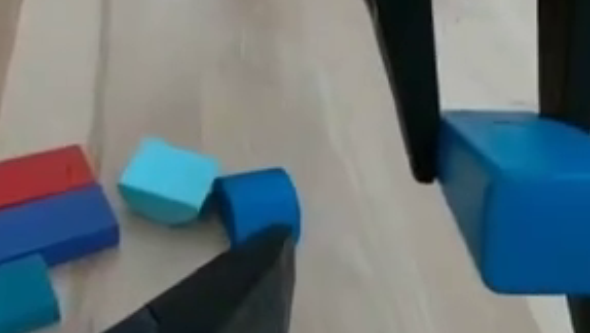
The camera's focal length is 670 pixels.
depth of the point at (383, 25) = 129 mm
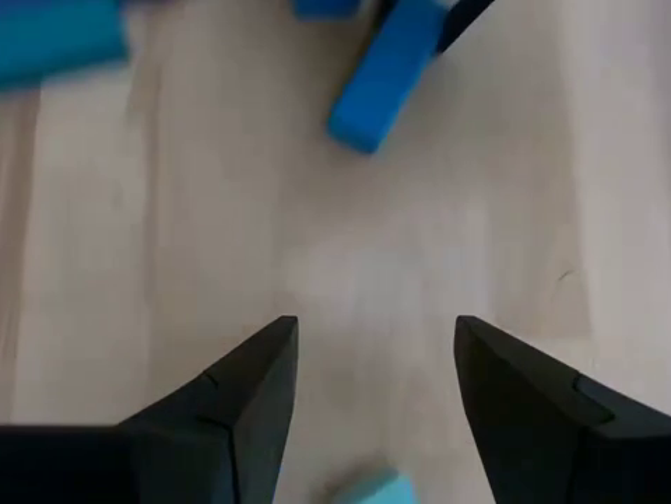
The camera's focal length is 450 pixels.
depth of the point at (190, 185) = 187 mm
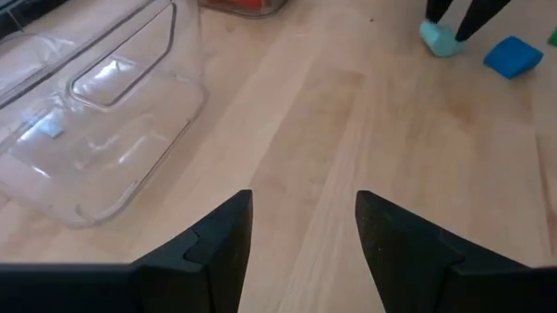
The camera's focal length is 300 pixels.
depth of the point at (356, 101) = 252 mm
